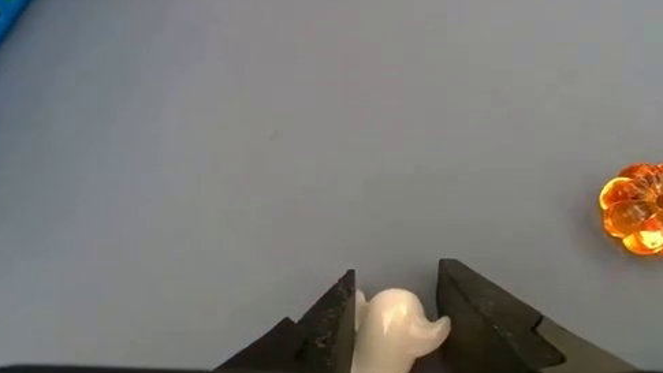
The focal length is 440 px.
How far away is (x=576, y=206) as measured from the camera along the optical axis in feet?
0.374

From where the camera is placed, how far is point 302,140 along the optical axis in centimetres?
12.8

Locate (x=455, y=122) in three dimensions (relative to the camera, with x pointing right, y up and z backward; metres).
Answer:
(0.035, 0.018, -0.126)

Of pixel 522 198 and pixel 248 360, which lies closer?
pixel 248 360

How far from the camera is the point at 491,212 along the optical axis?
11.6 cm

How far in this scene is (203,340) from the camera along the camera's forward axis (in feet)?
0.363

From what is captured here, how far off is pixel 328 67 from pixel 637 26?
0.094m

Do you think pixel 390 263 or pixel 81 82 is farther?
pixel 81 82

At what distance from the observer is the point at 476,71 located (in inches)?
5.16

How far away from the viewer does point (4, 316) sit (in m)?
0.118

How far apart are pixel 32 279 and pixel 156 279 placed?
35mm

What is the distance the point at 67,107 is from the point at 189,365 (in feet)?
0.292

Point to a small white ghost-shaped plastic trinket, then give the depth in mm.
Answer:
[382,344], 96 mm

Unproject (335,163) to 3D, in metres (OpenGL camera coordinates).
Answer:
(0.001, 0.006, -0.125)

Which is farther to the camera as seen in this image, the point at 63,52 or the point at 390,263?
the point at 63,52

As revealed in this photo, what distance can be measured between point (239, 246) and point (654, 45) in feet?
0.437

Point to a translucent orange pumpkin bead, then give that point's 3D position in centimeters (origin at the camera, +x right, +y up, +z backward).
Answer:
(645, 211), at (7.5, -0.6, -10.3)

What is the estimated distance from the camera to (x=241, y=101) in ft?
0.443

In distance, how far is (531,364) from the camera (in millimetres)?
58

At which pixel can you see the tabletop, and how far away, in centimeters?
(309, 133), 12.9 centimeters
